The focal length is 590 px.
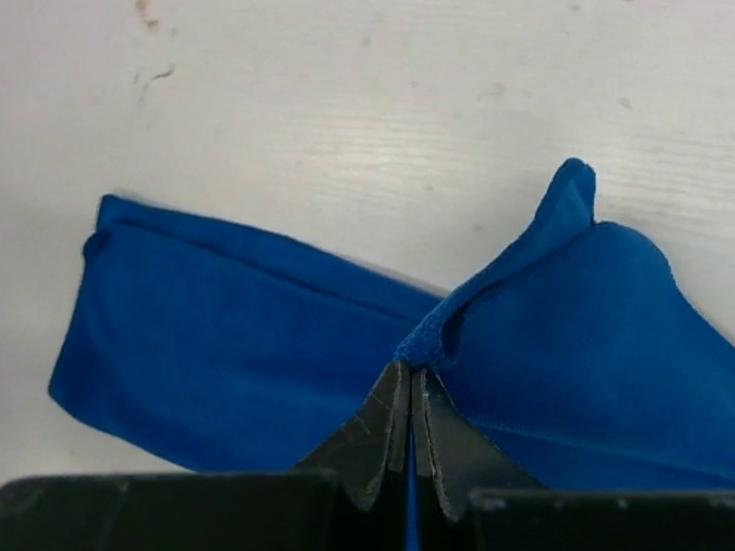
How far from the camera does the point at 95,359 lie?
1.276 ft

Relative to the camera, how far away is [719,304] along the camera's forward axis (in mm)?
253

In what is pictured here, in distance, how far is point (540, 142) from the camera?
0.911ft

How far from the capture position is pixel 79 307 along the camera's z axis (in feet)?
1.279

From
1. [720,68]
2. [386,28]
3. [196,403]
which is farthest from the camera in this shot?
[196,403]

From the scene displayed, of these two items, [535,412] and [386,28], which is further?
[386,28]

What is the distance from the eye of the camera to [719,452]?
23.8cm

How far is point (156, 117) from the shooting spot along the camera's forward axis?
0.360 meters

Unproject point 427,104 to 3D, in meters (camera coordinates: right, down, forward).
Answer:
(0.031, -0.086, 0.297)

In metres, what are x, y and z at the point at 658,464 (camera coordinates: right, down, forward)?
(0.129, 0.084, 0.243)

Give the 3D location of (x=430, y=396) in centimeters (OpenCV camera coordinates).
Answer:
(1.3, 2.4, 11.5)

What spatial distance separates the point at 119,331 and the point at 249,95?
0.559ft

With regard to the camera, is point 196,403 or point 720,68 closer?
point 720,68

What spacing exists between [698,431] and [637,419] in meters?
0.027

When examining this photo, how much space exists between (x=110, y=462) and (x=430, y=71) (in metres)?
0.324

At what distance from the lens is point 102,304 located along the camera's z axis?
0.384 meters

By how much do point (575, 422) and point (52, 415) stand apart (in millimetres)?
353

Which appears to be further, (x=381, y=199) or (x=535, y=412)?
(x=381, y=199)

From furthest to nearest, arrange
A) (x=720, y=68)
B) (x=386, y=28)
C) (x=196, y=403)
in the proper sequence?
(x=196, y=403) > (x=386, y=28) > (x=720, y=68)

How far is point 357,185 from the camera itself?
31.5cm

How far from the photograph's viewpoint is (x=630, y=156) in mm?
263

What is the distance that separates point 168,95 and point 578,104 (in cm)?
23.2

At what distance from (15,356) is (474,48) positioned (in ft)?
1.210
